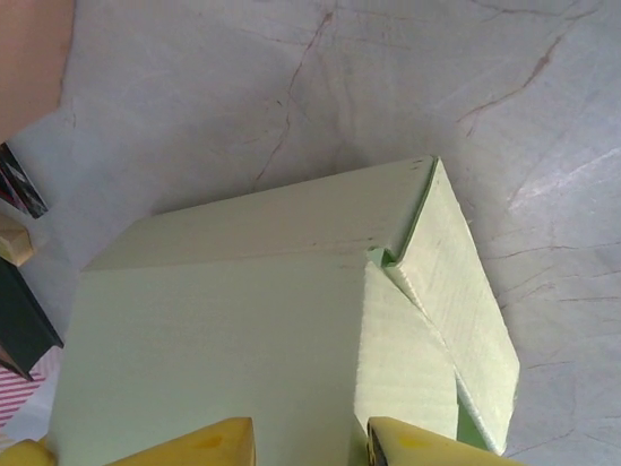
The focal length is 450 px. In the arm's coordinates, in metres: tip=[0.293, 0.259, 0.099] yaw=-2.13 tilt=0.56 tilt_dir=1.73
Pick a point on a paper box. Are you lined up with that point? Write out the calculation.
Paper box: pixel (302, 308)
Going straight down, the gripper lands at: (315, 426)
Offset right in the picture: about -0.013 m
Offset up in the picture: about 0.008 m
Picture right, in the arm's axes = (cos(yaw), sin(yaw)) = (cos(-2.13), sin(-2.13)) = (-0.531, -0.848)
Picture up, in the arm's axes = (-sin(yaw), cos(yaw)) = (0.848, -0.531)
Move = offset right * picture right + offset up * picture up = -0.013 * (-0.531, -0.848) + 0.008 * (0.848, -0.531) = (0.014, 0.007) m
New position = tip + move = (0.293, 0.259) + (0.014, 0.007) = (0.307, 0.266) m
Length of the move = sqrt(0.014^2 + 0.007^2) = 0.016 m
Lined up (within 0.02 m)? 0.016 < 0.02, so yes
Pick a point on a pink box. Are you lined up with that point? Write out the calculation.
Pink box: pixel (6, 45)
Going straight down, the gripper lands at: (315, 426)
Offset right in the picture: about -0.124 m
Offset up in the picture: about 0.044 m
Picture right, in the arm's axes = (cos(yaw), sin(yaw)) = (cos(-2.13), sin(-2.13)) = (-0.531, -0.848)
Picture up, in the arm's axes = (-sin(yaw), cos(yaw)) = (0.848, -0.531)
Move = offset right * picture right + offset up * picture up = -0.124 * (-0.531, -0.848) + 0.044 * (0.848, -0.531) = (0.103, 0.082) m
New position = tip + move = (0.293, 0.259) + (0.103, 0.082) = (0.396, 0.341) m
Length of the move = sqrt(0.103^2 + 0.082^2) = 0.132 m
Lined up (within 0.02 m)? 0.132 >= 0.02, so no
